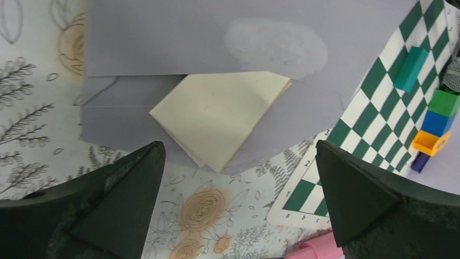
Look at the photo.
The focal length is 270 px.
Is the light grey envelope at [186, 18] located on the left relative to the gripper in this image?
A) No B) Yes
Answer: B
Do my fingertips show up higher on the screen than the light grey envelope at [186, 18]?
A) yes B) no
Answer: B
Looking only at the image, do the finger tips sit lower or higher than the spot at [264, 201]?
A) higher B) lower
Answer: A
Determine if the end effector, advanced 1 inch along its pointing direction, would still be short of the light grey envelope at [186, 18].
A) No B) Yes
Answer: B
